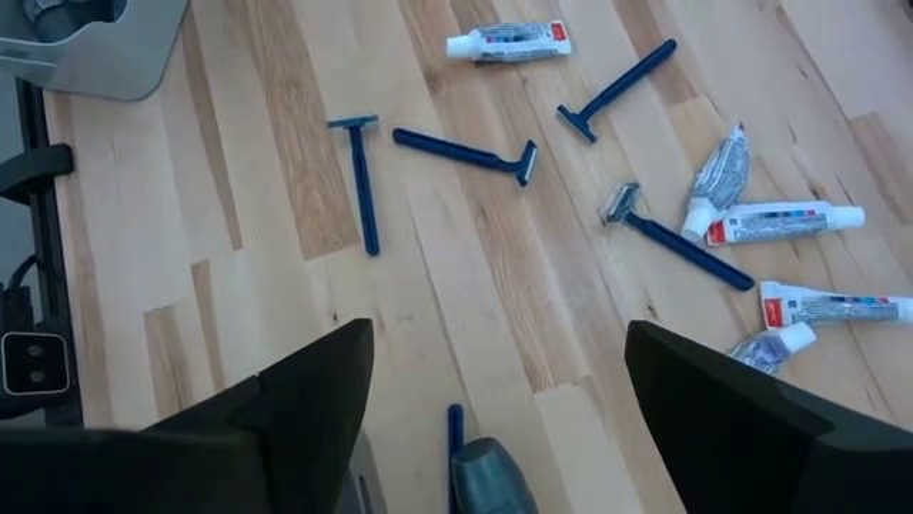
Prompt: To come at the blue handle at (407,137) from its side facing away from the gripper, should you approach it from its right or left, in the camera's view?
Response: left

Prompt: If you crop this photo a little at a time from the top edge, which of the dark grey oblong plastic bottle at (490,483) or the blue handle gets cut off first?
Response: the blue handle

